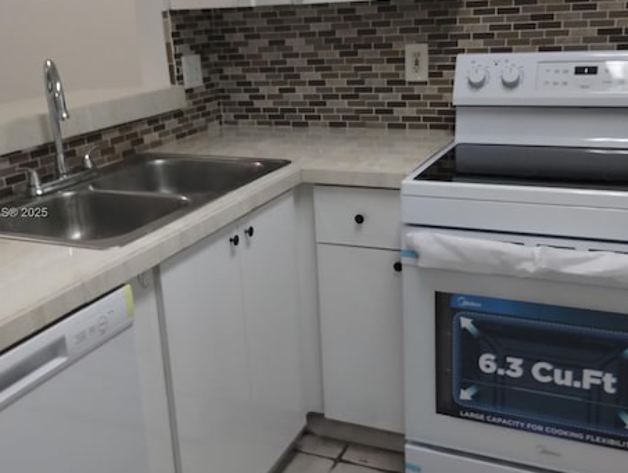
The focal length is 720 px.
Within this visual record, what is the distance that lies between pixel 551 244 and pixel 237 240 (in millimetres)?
724

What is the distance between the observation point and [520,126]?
205 cm

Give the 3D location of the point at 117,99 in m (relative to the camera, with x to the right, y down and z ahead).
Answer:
(-0.57, -0.40, 2.08)

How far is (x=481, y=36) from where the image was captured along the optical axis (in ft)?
7.14

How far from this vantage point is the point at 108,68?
2914 millimetres

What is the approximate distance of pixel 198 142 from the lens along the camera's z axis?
2.35 m

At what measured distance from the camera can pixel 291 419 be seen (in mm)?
2114

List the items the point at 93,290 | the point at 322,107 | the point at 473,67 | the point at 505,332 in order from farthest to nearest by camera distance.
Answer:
the point at 322,107
the point at 473,67
the point at 505,332
the point at 93,290

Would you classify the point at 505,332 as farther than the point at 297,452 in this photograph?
No

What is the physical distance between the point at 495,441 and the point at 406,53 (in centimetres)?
120

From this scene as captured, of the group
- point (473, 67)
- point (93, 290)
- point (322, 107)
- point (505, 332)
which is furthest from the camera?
point (322, 107)

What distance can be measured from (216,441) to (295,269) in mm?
538

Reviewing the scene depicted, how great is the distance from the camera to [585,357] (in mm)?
1670

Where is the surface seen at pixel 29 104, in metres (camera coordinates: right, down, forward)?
(-0.83, -0.38, 2.08)

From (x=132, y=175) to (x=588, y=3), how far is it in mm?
1391

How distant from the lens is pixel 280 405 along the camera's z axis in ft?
6.67

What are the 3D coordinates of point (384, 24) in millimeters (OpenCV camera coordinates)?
(227, -681, 2288)

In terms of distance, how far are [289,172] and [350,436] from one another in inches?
35.2

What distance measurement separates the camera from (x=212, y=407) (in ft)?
5.55

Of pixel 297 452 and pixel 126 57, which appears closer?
pixel 297 452

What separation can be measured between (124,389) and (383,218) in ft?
2.75

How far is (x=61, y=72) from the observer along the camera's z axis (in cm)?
300

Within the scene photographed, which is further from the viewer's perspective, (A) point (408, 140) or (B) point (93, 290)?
(A) point (408, 140)
